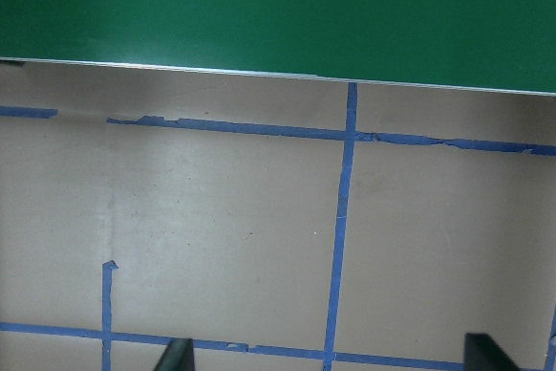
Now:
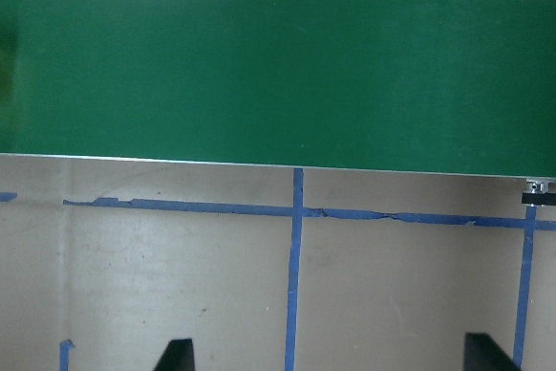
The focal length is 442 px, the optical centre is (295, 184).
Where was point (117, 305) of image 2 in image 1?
[161, 227]
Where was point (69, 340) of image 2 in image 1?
[112, 261]
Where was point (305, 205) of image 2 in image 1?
[358, 128]
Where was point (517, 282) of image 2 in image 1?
out of view
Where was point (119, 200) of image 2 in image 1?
[166, 119]
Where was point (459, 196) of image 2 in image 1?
[518, 123]
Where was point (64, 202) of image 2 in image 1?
[108, 120]
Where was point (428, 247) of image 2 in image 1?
[482, 174]
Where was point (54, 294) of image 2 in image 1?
[98, 215]
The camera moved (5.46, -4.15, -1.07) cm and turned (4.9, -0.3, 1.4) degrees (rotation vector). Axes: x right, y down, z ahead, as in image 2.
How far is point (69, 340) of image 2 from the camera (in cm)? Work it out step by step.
In image 1: (112, 261)
Lens distortion: small
With the camera's turn undone = (112, 261) rotated by (-4.9, 0.3, -1.4) degrees = (114, 305)
Disparity in x = 114 - 69 = 45 px
Pixels from centre = 114 - 295 = -181 px
Depth = (focal length * move right - pixels from centre * move ahead) / disparity = (442 * 5.46 - (-181) * (-1.07)) / 45 = (2413.32 - 193.67) / 45 = 2219.65 / 45 = 49.3 cm
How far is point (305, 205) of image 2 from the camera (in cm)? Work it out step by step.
In image 1: (358, 128)
Lens distortion: small
With the camera's turn undone = (358, 128) rotated by (-4.9, 0.3, -1.4) degrees = (359, 165)
Disparity in x = 359 - 305 = 54 px
Pixels from centre = 359 - 295 = 64 px
Depth = (focal length * move right - pixels from centre * move ahead) / disparity = (442 * 5.46 - 64 * (-1.07)) / 54 = (2413.32 - (-68.48)) / 54 = 2481.8 / 54 = 46.0 cm
